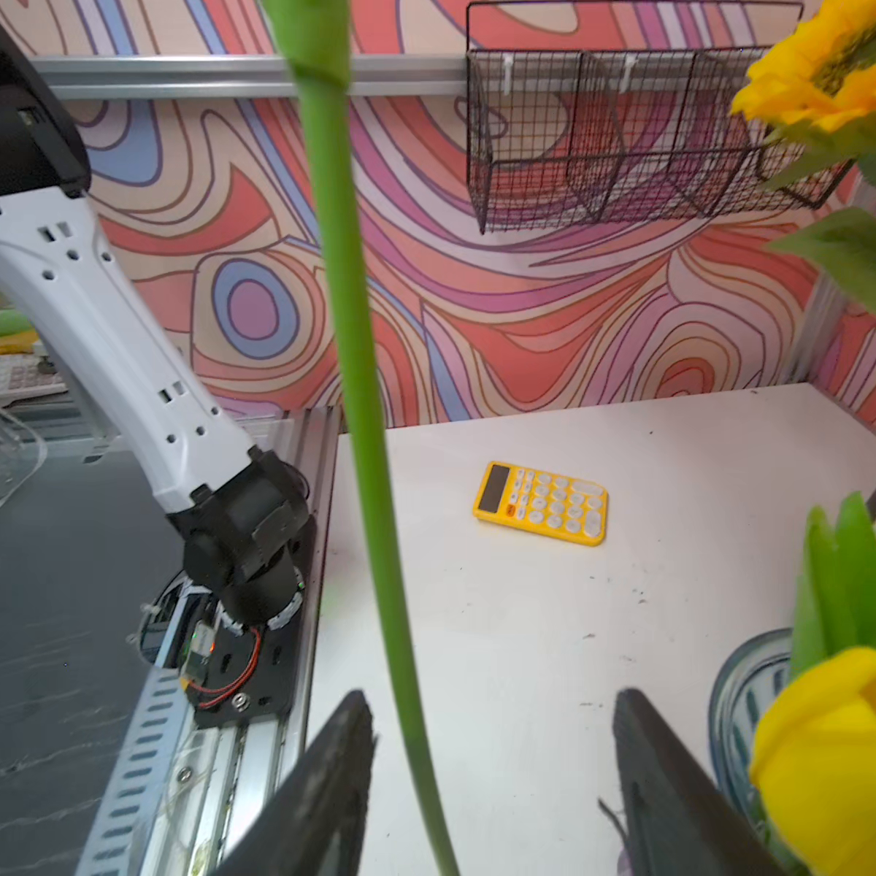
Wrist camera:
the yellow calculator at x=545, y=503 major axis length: 0.14 m
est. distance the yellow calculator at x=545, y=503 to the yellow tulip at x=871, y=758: 0.46 m
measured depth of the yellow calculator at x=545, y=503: 0.54 m
